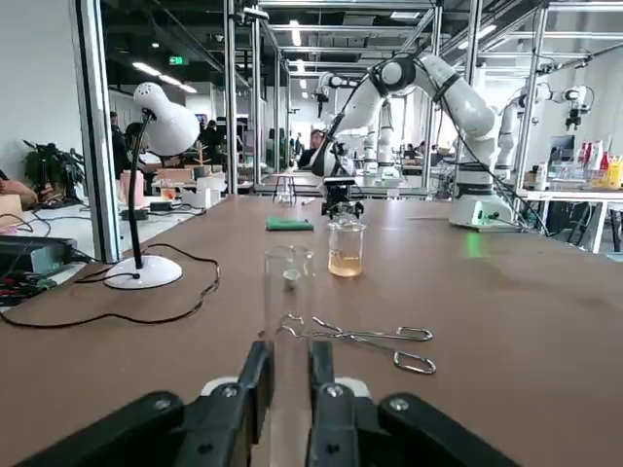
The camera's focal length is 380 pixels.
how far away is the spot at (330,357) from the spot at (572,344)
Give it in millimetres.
510
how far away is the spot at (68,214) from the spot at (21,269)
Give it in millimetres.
821
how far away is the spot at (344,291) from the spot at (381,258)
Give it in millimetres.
239
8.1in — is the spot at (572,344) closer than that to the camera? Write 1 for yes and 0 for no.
0
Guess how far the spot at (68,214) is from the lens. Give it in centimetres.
140.4
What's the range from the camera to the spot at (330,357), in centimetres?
13.5
